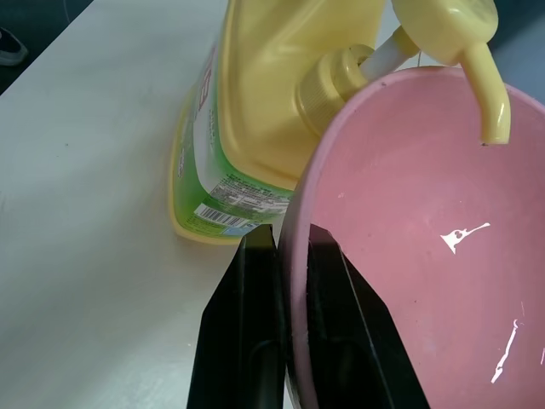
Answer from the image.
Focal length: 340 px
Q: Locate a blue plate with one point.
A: Not in frame.
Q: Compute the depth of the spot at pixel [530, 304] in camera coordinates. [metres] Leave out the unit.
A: 0.144
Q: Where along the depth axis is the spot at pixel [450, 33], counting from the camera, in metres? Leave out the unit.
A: 0.083
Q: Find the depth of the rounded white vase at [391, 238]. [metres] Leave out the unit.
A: No rounded white vase in view.
